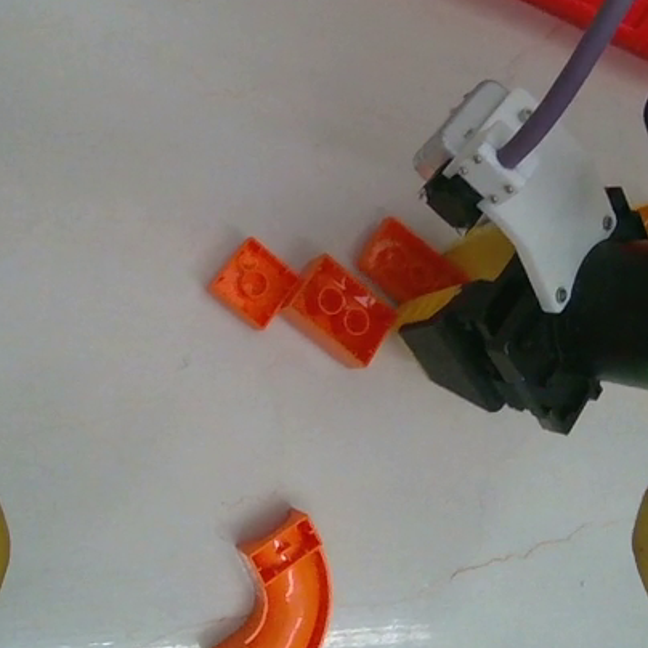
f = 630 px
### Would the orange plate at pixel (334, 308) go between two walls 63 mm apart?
yes

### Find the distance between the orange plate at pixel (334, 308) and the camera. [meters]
0.296 m

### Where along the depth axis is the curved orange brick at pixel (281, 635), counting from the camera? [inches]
10.6 in

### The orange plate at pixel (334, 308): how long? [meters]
0.049 m

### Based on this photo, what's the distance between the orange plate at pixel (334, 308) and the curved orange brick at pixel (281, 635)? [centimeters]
14.5 cm

